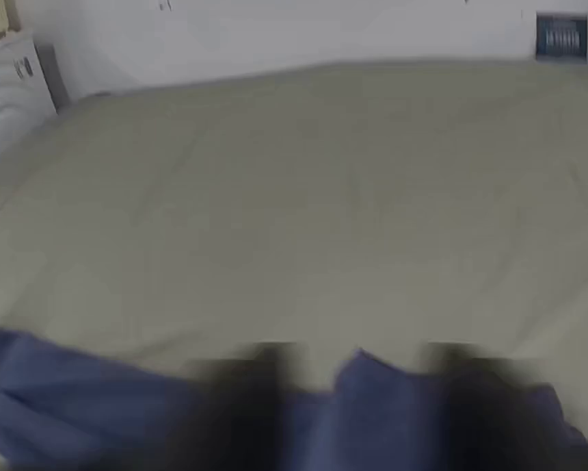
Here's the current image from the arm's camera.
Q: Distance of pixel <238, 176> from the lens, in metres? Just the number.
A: 0.596
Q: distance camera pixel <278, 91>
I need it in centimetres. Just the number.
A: 89.9
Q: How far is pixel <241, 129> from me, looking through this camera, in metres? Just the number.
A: 0.748
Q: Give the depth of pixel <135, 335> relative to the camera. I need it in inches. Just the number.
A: 15.3
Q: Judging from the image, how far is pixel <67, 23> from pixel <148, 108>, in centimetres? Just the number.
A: 76.5
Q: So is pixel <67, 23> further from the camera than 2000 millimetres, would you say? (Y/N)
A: N.
